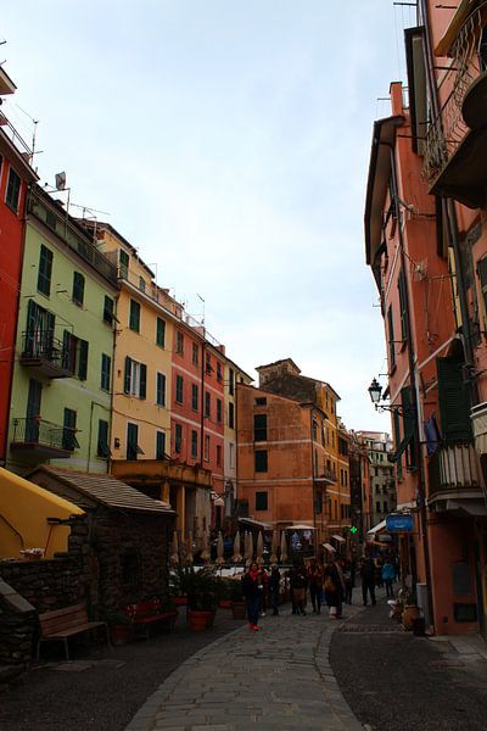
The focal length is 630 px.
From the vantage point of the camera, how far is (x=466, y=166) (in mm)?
9539

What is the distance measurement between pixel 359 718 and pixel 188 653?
17.8ft

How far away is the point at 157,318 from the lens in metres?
33.2

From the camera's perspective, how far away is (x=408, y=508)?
1720cm

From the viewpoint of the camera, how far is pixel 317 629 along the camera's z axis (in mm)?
15758

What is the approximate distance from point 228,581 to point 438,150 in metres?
14.8

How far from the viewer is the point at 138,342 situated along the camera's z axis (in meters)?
30.6

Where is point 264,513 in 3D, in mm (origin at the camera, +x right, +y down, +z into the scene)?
(1554, 10790, 46156)

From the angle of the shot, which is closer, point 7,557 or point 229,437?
point 7,557

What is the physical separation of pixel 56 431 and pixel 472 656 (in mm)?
15629

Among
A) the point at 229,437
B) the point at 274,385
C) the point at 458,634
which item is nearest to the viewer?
the point at 458,634

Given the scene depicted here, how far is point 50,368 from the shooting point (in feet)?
70.2

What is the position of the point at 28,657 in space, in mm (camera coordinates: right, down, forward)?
(-3189, 4327, 9391)

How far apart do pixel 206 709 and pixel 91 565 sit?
7.22 metres

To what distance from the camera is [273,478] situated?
153ft

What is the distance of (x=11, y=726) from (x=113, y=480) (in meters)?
13.4

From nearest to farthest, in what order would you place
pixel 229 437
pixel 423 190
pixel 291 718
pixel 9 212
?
pixel 291 718 → pixel 423 190 → pixel 9 212 → pixel 229 437

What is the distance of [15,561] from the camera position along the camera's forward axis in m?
11.5

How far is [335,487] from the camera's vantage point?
182ft

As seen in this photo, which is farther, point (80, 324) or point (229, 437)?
point (229, 437)

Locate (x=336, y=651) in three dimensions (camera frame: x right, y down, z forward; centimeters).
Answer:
(183, 560, 1241)

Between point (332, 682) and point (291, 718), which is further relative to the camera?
point (332, 682)

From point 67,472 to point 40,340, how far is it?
16.8 ft
